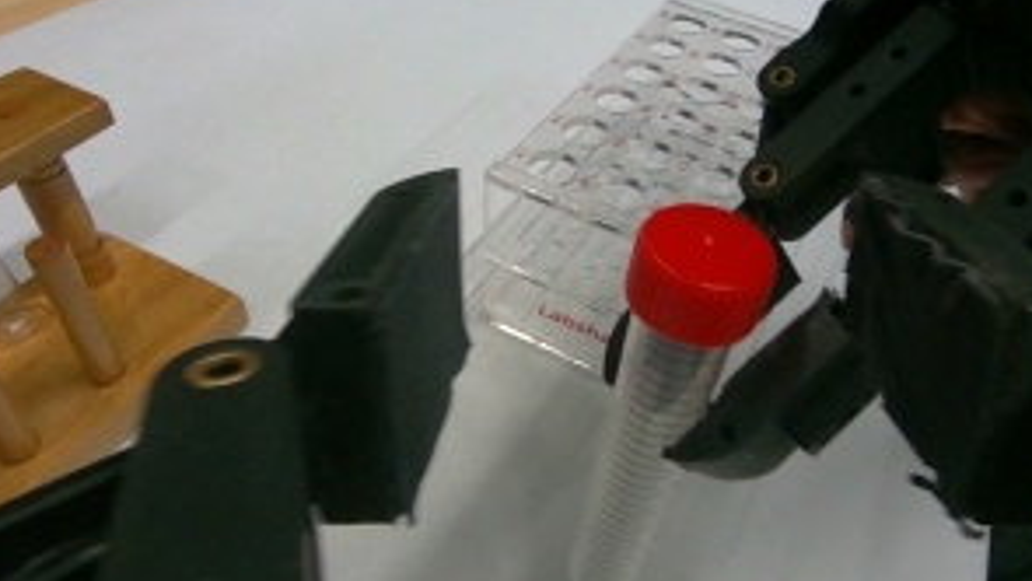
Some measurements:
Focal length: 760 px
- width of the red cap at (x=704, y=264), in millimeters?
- That'd be about 20 mm.
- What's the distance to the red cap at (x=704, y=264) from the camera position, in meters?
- The camera is 0.113 m from the red cap at (x=704, y=264).
